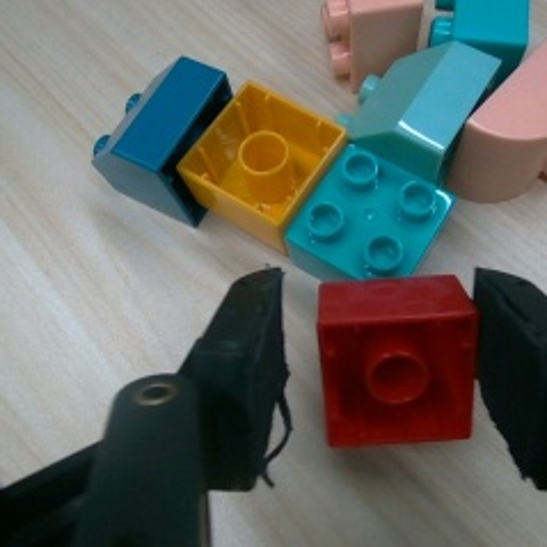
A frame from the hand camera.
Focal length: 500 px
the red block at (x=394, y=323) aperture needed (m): 0.028
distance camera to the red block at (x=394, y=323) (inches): 3.4
